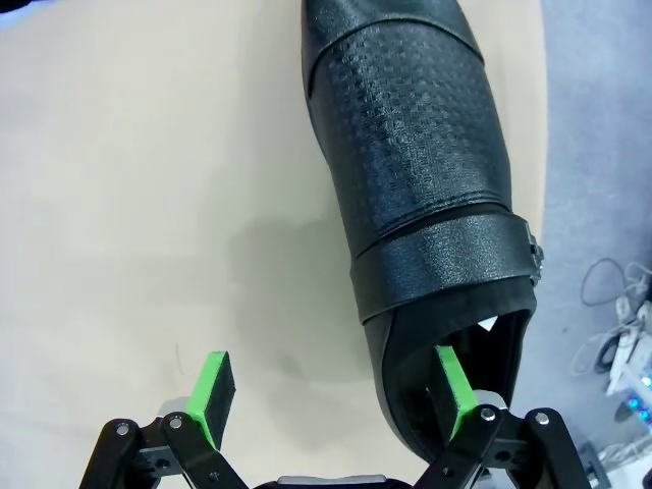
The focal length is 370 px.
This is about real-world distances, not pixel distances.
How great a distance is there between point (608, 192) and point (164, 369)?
1.57m

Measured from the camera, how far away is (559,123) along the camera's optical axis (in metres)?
1.04

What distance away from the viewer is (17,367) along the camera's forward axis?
0.23 metres

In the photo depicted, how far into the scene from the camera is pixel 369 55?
0.12 meters

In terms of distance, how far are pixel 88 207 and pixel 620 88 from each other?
1.61 metres

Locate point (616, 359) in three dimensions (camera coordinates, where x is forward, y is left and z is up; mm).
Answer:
(1508, -1582, -581)

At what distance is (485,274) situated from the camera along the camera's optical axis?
10.9 centimetres

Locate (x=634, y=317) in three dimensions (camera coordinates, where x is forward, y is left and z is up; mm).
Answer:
(1435, -1616, -341)

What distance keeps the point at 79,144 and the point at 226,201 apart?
0.09m

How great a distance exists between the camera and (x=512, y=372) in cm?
14.2

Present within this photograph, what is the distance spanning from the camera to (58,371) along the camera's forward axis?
22.7cm

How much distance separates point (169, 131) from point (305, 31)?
84 millimetres

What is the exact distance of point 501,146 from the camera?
0.14m

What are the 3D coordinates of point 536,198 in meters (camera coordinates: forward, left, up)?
(0.200, -0.129, 0.033)

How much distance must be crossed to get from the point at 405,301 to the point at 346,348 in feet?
0.41

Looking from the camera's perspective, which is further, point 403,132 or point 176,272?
point 176,272

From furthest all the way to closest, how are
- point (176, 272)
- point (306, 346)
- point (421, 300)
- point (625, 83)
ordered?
point (625, 83)
point (306, 346)
point (176, 272)
point (421, 300)

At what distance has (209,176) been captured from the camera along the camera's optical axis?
0.591ft

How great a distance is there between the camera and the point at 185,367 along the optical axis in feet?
0.75

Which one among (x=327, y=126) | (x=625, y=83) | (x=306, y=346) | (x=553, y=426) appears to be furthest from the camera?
(x=625, y=83)

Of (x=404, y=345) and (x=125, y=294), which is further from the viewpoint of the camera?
(x=125, y=294)

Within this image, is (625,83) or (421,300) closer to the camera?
(421,300)

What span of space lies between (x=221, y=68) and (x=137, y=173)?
7.1 centimetres
